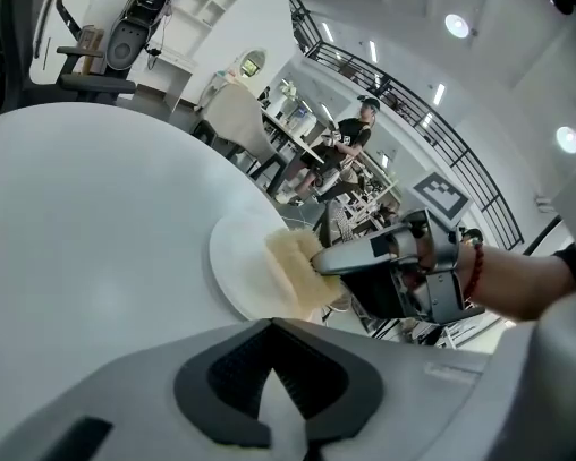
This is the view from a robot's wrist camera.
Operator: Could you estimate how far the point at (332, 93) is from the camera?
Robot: approx. 392.0 centimetres
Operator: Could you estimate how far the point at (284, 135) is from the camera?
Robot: approx. 121.2 centimetres
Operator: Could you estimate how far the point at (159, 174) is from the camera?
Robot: approx. 16.7 centimetres
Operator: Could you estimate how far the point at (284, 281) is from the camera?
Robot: approx. 20.5 centimetres
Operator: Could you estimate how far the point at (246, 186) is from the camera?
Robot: approx. 29.2 centimetres
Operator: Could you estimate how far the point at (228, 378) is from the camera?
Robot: approx. 5.9 centimetres
